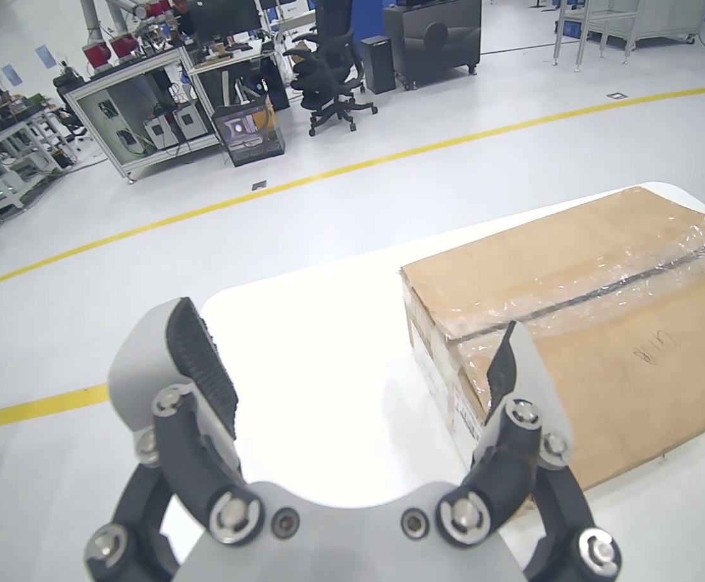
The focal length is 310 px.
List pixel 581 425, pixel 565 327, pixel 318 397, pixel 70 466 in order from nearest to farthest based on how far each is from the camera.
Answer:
pixel 581 425, pixel 565 327, pixel 318 397, pixel 70 466

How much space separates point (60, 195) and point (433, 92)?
4188mm

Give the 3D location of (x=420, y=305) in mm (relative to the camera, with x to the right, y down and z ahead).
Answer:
(69, 14, 307)

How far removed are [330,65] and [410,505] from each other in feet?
10.51

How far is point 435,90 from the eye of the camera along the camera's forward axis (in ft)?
10.11

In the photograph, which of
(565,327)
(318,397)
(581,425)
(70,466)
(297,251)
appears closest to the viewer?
(581,425)

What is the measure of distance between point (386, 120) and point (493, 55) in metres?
1.93

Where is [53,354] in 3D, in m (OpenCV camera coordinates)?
(-1.585, 0.332, 1.515)

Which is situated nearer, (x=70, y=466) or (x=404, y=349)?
(x=404, y=349)

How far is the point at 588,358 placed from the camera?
227 millimetres

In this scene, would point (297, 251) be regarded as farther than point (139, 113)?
No

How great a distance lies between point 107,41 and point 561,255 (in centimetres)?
442.0

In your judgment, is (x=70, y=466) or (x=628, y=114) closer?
(x=70, y=466)

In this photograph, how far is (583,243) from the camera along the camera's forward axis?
311mm

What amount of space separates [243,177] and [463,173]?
1.72 metres

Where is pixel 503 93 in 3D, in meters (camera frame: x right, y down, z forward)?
(1.335, -1.751, 2.696)

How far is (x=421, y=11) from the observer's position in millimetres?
2768

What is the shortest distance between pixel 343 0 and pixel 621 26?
2.80m

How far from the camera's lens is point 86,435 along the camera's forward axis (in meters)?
1.15

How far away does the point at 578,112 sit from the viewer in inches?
86.99

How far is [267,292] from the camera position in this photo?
23.94 inches

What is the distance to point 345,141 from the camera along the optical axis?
2.62 meters

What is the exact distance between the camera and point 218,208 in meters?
2.26
